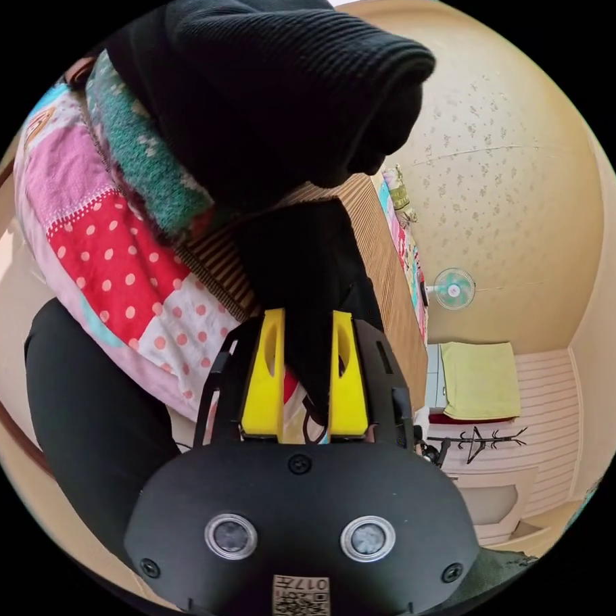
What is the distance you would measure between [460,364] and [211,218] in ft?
9.660

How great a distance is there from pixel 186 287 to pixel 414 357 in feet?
3.835

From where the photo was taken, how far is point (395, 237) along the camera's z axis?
107.9 centimetres

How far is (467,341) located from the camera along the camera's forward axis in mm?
2149

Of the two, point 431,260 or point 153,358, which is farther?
point 431,260

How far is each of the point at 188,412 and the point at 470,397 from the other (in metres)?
2.816

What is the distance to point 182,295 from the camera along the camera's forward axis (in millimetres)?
150

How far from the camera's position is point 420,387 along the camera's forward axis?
43.37 inches

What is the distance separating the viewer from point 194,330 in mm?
155

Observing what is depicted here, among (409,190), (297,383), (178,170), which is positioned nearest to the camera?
(178,170)

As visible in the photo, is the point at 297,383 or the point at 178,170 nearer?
the point at 178,170

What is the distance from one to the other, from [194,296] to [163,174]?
10.7 cm

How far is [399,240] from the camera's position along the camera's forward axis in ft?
3.743

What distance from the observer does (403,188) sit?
122.1cm

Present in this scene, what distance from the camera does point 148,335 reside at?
12.4cm

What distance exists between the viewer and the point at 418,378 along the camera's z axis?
1.073 m

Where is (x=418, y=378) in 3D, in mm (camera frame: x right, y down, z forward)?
(727, 457, 1070)

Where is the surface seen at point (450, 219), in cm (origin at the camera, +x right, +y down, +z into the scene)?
(129.2, -81.9, 134.0)

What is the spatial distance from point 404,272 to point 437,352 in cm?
195.5

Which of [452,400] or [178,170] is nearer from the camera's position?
[178,170]

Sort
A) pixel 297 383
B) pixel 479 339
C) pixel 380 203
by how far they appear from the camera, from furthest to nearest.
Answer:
pixel 479 339 → pixel 380 203 → pixel 297 383

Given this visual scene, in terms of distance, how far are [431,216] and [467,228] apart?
377 millimetres

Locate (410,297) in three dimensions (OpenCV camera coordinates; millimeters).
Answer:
(630, -67, 1080)
